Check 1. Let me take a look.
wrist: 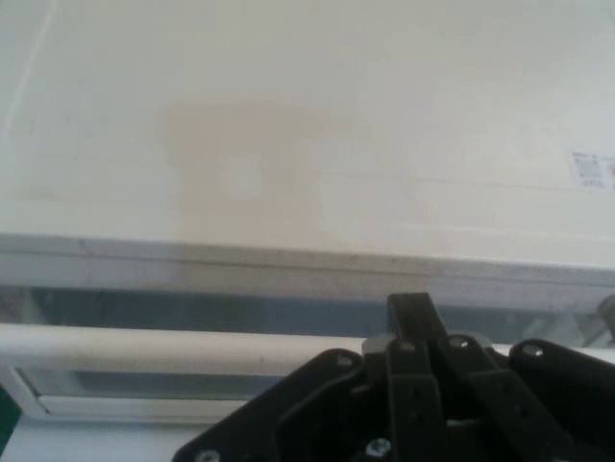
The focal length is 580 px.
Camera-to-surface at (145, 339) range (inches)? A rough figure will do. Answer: 11
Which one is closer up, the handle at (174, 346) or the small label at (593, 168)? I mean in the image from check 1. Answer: handle
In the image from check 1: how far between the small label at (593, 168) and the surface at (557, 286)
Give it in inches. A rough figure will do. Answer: 3
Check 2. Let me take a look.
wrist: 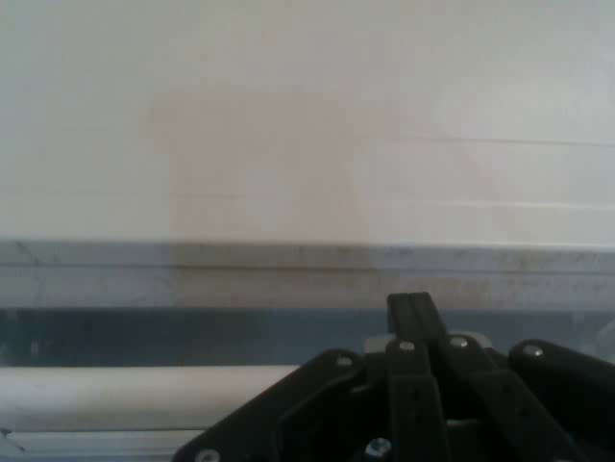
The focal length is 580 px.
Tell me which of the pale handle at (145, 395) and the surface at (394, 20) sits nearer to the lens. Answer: pale handle at (145, 395)
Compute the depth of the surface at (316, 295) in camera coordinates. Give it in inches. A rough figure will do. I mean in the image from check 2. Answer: 9
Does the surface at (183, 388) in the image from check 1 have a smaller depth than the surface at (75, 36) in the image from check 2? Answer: no
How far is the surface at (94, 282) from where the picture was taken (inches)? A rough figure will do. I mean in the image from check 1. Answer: 12
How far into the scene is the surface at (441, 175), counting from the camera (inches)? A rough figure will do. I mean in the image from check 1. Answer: 14
